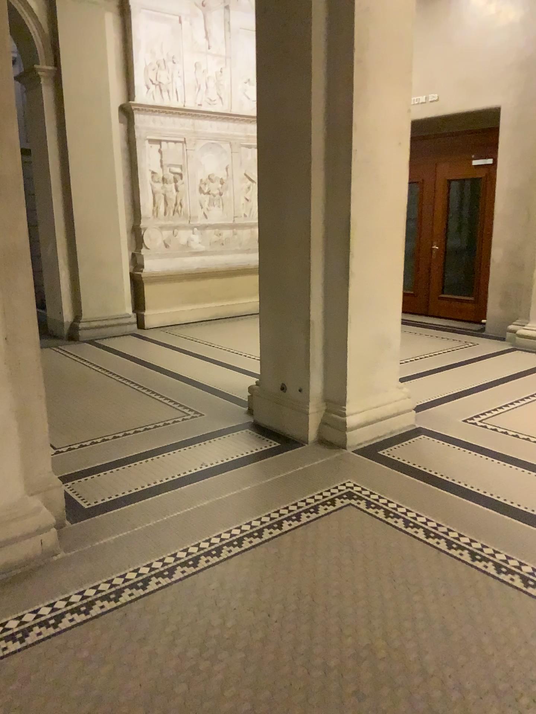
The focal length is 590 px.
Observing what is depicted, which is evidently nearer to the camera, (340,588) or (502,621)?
(502,621)

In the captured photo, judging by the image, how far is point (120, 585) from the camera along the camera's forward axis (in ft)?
8.16

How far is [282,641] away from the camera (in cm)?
216

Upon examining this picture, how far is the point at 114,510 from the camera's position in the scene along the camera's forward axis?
10.2ft

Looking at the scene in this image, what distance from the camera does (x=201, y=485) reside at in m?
3.41

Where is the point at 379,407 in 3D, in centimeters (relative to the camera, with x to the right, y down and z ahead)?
(80, 41, 419)

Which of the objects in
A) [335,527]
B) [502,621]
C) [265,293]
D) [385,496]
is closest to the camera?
[502,621]

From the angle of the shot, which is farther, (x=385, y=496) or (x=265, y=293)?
(x=265, y=293)

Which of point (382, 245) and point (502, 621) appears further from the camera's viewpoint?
point (382, 245)

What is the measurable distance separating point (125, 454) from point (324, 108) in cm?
251

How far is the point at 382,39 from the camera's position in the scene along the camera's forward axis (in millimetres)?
3604

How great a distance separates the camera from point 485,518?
2986mm

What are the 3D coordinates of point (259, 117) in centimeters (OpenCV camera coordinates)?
(-5, -150, 385)

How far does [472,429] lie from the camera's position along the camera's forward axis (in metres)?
4.19

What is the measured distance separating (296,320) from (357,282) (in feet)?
1.62

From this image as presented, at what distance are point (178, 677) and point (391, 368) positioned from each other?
106 inches

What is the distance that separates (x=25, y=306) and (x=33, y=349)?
204 millimetres

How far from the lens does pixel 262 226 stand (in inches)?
158

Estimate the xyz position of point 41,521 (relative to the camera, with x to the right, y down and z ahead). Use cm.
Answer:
(-103, 79, 272)

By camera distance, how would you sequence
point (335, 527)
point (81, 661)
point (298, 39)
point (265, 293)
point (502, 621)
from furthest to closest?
point (265, 293) → point (298, 39) → point (335, 527) → point (502, 621) → point (81, 661)

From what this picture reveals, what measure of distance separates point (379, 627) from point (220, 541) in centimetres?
89

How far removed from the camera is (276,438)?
4.11 m

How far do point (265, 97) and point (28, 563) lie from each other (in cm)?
300
